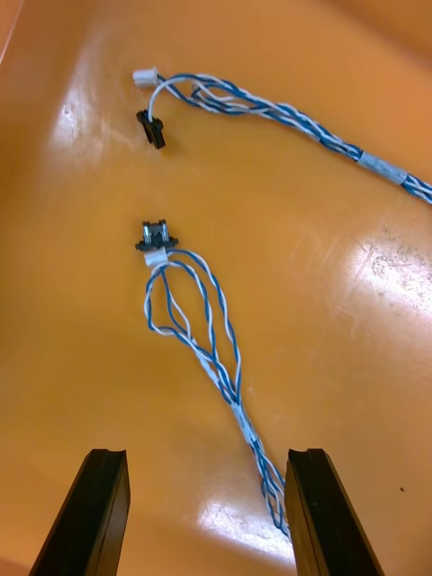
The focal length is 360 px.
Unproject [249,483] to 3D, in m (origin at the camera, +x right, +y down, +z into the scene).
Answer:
(0.019, 0.089, 0.160)

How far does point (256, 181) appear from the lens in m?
0.14

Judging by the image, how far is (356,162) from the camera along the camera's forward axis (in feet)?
0.43

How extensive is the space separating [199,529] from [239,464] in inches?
1.52

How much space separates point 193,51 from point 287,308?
10.3 centimetres

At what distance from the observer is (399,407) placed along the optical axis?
15.7 centimetres

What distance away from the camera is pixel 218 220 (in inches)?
5.44

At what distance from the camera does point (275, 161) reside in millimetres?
135

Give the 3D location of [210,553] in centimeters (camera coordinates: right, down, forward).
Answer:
(0.1, 12.7, 16.7)

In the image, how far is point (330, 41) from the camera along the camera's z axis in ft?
0.42

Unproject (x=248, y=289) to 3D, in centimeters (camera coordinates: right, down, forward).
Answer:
(1.6, 0.1, 14.4)

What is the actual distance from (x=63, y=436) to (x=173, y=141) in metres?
0.13

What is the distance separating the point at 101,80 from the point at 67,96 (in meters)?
0.01

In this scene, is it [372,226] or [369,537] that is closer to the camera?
[372,226]

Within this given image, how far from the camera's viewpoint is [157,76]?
0.13 m

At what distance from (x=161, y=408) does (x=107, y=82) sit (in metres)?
0.13

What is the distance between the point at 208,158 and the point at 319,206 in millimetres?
47

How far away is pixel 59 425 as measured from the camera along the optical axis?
0.495 feet

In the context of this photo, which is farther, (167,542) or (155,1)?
(167,542)

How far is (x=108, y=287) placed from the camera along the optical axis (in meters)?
0.14

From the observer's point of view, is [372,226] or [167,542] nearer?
[372,226]
